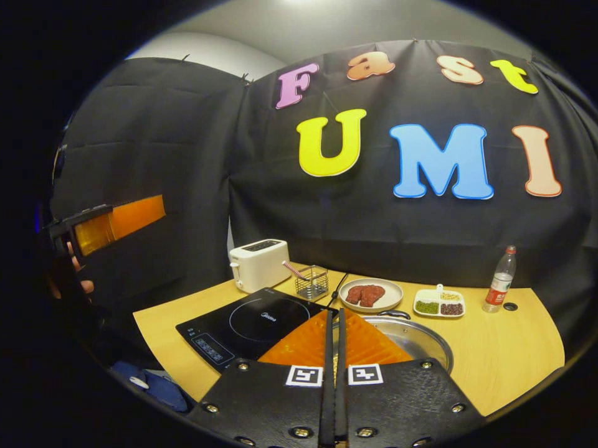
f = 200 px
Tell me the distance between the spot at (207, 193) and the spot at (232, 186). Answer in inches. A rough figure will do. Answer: Roughly 7 inches.
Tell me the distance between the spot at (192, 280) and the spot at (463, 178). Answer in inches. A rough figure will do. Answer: Roughly 61 inches.
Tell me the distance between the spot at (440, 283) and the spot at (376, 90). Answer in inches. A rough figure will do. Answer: Roughly 36 inches.
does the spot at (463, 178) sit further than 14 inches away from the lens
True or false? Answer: True
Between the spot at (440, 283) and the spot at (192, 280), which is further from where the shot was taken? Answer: The spot at (192, 280) lies farther out.
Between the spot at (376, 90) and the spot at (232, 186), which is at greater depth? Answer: Probably the spot at (232, 186).
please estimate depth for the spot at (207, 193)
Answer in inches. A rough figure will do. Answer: Somewhere near 45 inches.
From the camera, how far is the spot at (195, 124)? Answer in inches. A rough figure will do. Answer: About 44 inches.
